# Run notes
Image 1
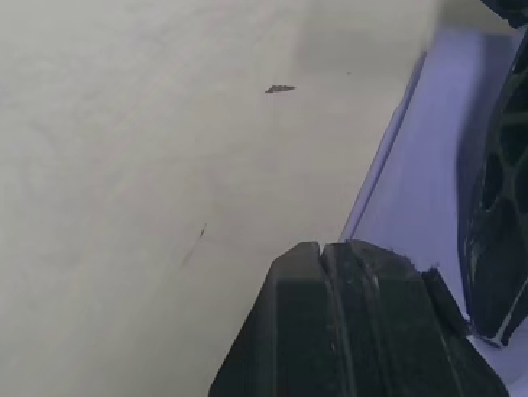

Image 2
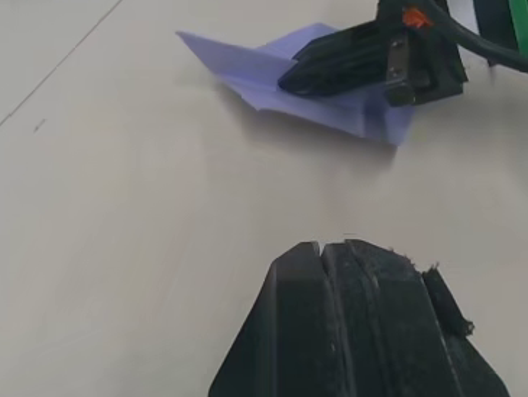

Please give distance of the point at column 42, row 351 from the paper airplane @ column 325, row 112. 17.0 cm
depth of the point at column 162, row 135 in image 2 31.3 cm
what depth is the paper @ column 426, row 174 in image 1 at 11.6 cm
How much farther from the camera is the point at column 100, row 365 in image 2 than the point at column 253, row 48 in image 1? 6.6 cm
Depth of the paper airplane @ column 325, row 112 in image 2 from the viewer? 28.9 cm
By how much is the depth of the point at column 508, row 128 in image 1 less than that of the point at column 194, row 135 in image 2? 21.1 cm
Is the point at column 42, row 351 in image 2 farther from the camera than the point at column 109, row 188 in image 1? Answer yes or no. Yes
